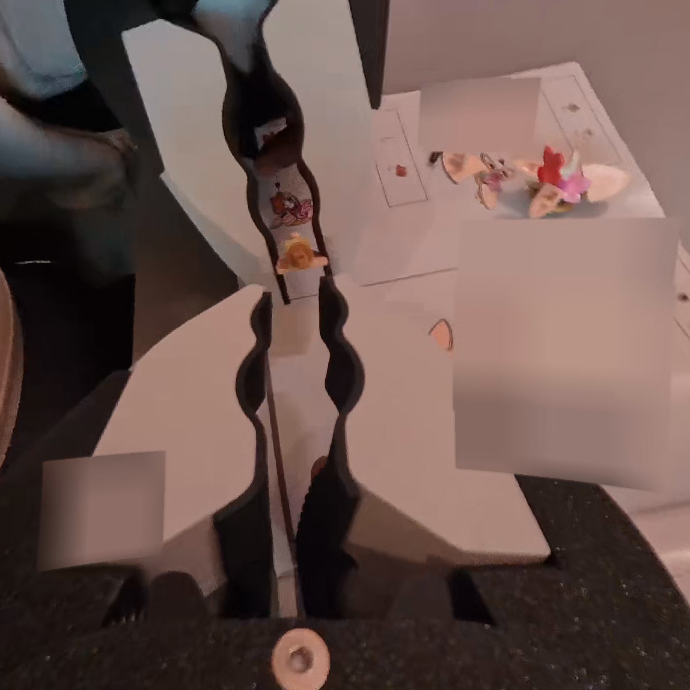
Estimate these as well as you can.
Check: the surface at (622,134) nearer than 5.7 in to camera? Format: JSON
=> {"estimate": false}
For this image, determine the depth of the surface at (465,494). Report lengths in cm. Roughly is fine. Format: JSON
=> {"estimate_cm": 7}
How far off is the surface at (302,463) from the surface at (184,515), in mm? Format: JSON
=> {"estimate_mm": 104}
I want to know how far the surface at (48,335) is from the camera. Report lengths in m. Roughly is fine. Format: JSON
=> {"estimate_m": 0.25}
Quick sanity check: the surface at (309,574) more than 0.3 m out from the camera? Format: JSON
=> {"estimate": false}
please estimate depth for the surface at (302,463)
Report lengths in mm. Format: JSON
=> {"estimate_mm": 169}
